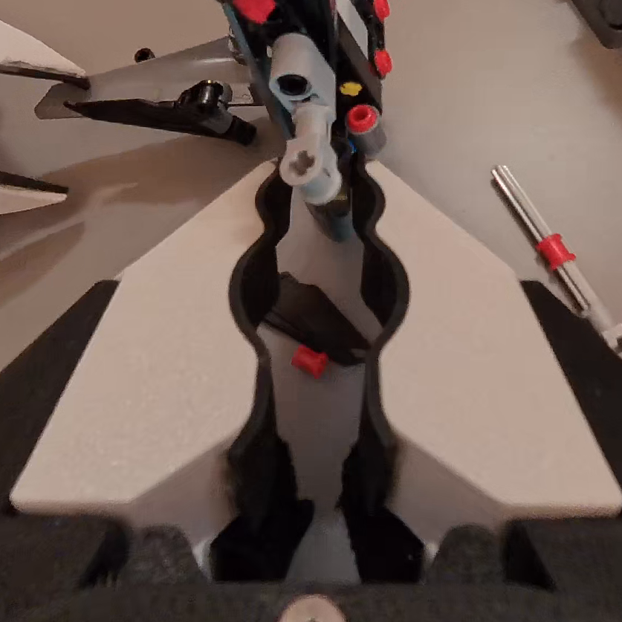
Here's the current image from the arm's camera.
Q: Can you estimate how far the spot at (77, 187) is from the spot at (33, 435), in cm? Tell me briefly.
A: Best guess: 16.5 cm.
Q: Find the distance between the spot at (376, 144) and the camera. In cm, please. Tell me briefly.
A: Around 12.8 cm.
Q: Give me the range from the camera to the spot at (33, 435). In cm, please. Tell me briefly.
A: 7.3 cm from the camera.
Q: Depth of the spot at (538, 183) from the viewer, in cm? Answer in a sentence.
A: The camera is 17.0 cm from the spot at (538, 183).
